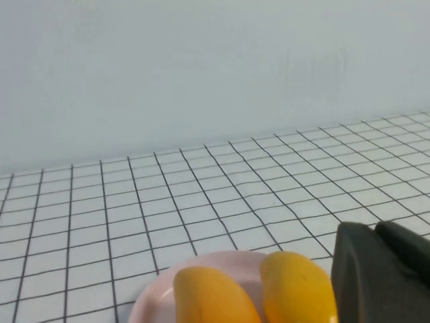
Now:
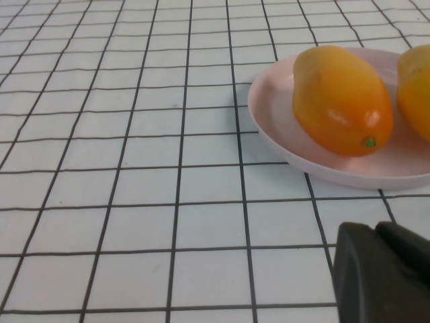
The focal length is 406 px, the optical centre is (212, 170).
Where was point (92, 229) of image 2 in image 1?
out of view
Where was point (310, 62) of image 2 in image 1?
[181, 291]
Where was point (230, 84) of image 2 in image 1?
[112, 306]
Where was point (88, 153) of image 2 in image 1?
out of view
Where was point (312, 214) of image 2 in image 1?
out of view
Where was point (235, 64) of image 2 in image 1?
[116, 280]
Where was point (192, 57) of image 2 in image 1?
[71, 276]
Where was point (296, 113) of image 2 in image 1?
out of view
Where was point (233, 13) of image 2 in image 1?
[112, 217]
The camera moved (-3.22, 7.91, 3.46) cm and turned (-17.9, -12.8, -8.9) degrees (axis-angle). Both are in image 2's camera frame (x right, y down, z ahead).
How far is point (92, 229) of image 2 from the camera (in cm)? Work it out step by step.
Same point in image 1: out of view, so can't triangulate
Depth by eye ≈ 28.1 cm
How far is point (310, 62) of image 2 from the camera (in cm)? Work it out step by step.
Same point in image 1: (181, 291)
Lens distortion: small
Corrected for the turn = (181, 291) rotated by (17.9, 12.8, 8.9) degrees = (264, 162)
Parallax in y = 162 − 62 = 100 px
Pixels from centre = 162 − 170 = -8 px
Depth = (focal length × move down − pixels from centre × move ahead) ÷ parallax = (406 × 7.91 − (-8) × 3.46) ÷ 100 = (3211.46 − (-27.68)) ÷ 100 = 3239.14 ÷ 100 = 32.4 cm
